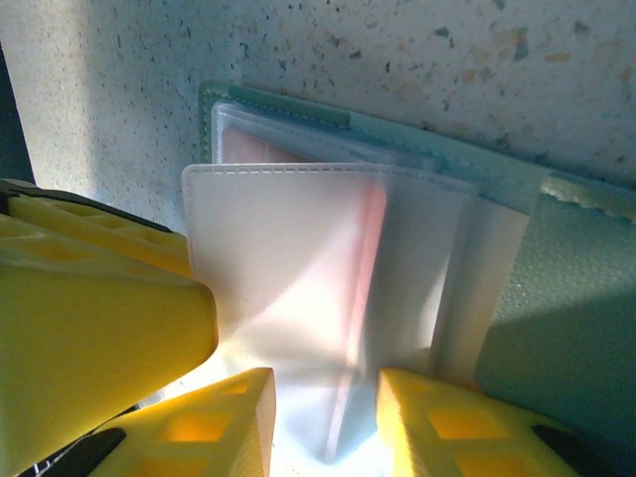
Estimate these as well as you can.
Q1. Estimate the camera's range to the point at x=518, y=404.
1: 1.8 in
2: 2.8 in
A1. 2

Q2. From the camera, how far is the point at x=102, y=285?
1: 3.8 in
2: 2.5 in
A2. 2

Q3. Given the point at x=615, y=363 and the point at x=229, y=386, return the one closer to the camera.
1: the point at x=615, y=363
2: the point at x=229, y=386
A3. 1

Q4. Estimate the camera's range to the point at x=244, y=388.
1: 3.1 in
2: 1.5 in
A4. 1

